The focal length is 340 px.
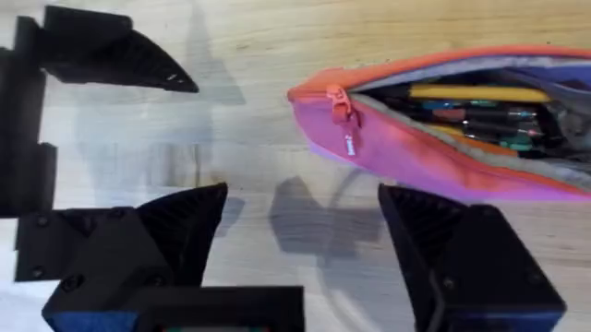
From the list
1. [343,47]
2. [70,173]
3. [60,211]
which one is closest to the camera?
[60,211]

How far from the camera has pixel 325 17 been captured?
325mm

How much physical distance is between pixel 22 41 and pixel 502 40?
34.7 cm

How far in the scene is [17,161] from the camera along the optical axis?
0.198 metres

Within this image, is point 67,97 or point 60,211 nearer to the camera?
point 60,211

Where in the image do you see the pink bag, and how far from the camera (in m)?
(416, 152), 0.220 m

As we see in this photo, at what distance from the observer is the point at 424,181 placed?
0.235m

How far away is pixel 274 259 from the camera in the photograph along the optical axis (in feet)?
1.050

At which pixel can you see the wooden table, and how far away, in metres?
(259, 38), 0.343 metres

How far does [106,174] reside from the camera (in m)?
0.384

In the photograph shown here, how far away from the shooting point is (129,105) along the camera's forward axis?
1.255ft

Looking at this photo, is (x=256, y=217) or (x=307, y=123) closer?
(x=307, y=123)

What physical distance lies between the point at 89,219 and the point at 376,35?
0.897ft

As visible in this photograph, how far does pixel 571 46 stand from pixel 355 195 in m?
0.207

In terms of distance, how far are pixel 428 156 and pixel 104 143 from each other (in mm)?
352

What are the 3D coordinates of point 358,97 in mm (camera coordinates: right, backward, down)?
(39, -222, -42)

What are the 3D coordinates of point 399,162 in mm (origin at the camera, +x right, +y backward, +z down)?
(70, -238, 1)

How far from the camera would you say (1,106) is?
194mm

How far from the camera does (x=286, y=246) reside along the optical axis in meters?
0.318
